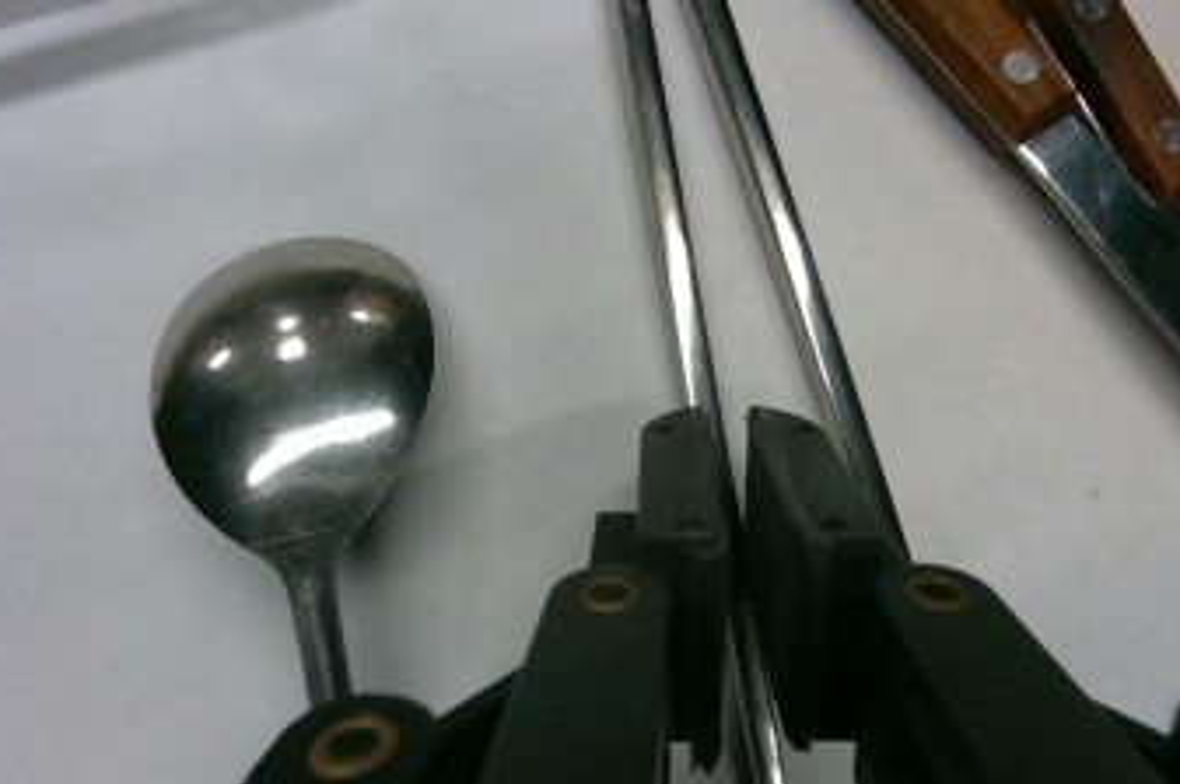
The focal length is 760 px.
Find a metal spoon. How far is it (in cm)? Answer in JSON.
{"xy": [292, 383], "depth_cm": 9.8}
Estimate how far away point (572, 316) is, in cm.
11.7
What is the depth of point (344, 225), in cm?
11.7
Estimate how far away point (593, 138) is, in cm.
12.5
